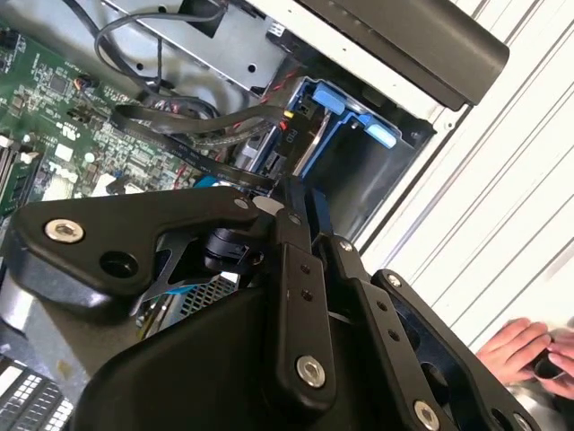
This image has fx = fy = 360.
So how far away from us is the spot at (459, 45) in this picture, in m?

That's 0.156 metres.

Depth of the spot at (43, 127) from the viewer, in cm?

Roughly 31.0 centimetres.

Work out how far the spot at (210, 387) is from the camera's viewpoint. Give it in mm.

I'd estimate 62 millimetres.

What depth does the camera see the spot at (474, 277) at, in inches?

Depth: 15.3 inches.

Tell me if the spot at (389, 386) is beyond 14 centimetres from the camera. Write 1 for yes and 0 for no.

0

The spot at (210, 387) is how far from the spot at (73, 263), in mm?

Looks like 33 millimetres.

